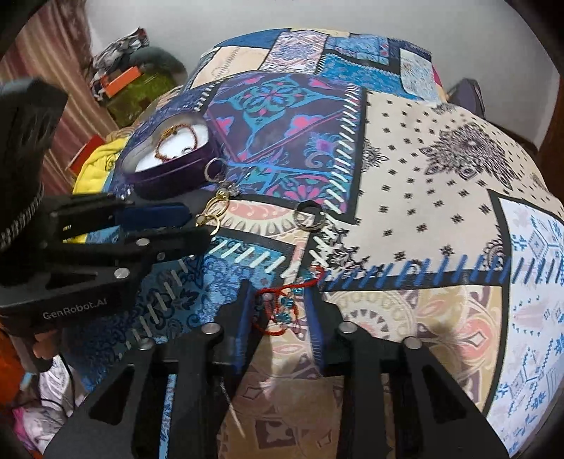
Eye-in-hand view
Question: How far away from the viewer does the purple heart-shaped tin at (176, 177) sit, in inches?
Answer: 6.6 inches

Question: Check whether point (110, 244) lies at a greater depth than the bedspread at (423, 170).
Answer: nope

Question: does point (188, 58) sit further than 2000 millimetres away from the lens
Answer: nope

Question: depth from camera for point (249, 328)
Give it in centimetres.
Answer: 9.1 centimetres

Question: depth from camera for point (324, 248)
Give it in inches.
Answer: 5.4 inches

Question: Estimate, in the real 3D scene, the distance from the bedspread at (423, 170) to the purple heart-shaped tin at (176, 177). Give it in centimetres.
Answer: 20.5 centimetres

